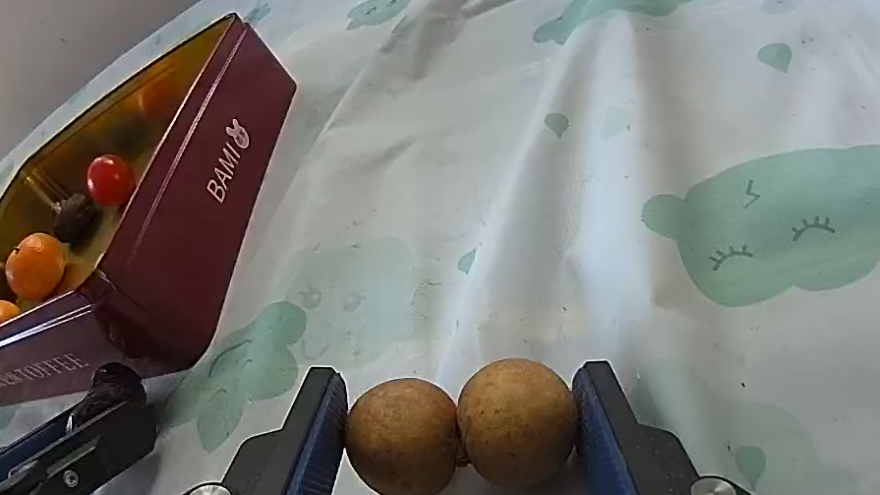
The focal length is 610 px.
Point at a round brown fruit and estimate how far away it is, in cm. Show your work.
Pixel: (512, 408)
Opposite edges: (458, 422), (576, 422)
Apparent size = 576 − 458 = 118 px
True size ≈ 2.1 cm
Depth = focal length × true size / apparent size = 610 × 2.1 / 118 = 10.9 cm
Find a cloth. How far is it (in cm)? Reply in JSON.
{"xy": [824, 92], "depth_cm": 14.5}
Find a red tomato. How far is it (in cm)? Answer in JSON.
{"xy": [108, 177], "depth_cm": 30.8}
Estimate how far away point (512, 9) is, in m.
0.25
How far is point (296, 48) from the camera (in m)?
0.34
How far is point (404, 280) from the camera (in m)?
0.17
